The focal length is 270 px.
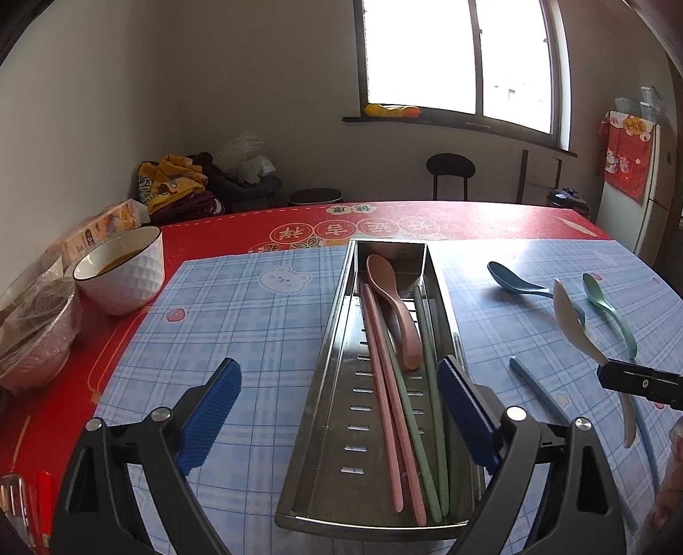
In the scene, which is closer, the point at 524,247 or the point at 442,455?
the point at 442,455

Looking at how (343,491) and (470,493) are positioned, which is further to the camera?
(343,491)

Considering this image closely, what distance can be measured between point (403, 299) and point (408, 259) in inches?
2.18

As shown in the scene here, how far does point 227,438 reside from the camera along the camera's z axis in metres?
0.152

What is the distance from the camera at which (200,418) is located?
0.224 ft

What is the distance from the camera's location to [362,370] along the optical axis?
0.666 feet

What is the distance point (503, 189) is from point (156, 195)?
1639 mm

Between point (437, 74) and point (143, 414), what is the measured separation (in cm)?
166.2

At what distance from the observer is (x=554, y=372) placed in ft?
0.574

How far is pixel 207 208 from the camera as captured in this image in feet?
2.329

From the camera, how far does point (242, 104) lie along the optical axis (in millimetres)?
979

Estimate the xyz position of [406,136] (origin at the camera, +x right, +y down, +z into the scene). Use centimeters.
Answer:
(31.1, -67.1, 113.1)

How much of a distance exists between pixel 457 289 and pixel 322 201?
0.857 metres

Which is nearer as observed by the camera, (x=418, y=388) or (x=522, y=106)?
(x=418, y=388)

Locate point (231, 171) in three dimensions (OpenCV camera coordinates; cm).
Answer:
(-42.8, -41.7, 93.7)

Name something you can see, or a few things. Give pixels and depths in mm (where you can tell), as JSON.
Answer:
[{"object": "pink spoon", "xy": [407, 329], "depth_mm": 214}, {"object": "red cloth", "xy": [252, 226], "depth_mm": 481}, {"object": "plastic-wrapped bowl", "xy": [33, 339]}, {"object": "steel utensil tray", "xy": [339, 344]}, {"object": "white bowl", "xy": [125, 274], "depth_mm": 236}, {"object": "stool", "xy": [451, 169], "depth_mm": 1143}]

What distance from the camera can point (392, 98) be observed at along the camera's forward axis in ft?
3.766

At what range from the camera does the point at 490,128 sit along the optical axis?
1.112 meters
